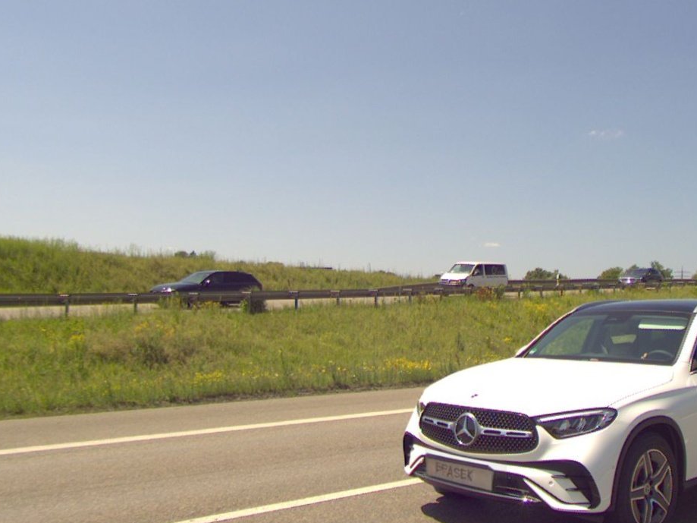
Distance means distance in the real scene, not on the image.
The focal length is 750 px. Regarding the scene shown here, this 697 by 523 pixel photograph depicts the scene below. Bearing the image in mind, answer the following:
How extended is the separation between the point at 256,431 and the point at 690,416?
591 cm

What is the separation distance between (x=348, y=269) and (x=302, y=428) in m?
38.1

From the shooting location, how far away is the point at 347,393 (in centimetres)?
1438

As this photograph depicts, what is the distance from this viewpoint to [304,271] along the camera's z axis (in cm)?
4407

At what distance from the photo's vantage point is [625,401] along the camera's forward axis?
487 cm

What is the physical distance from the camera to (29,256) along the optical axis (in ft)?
108

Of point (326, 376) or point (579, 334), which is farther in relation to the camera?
point (326, 376)

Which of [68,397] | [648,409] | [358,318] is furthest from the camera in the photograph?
[358,318]

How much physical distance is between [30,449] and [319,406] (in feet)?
16.4

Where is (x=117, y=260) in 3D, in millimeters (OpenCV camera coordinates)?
(-11160, 6, 36874)

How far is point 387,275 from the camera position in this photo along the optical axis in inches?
1931

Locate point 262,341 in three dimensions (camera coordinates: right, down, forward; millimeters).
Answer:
(-2426, 2177, 21210)

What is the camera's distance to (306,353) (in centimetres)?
2125

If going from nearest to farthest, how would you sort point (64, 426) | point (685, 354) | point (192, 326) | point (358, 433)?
point (685, 354) → point (358, 433) → point (64, 426) → point (192, 326)

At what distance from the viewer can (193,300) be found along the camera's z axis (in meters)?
23.4

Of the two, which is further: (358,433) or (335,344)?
(335,344)

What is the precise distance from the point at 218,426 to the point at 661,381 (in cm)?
642

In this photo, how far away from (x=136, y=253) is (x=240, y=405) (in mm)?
27895

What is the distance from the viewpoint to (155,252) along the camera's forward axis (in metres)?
39.2

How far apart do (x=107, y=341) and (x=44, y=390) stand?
3857mm

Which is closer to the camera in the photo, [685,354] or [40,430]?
[685,354]

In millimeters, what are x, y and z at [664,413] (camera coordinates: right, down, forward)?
(2102, 971, 4896)

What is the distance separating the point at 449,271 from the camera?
139 ft
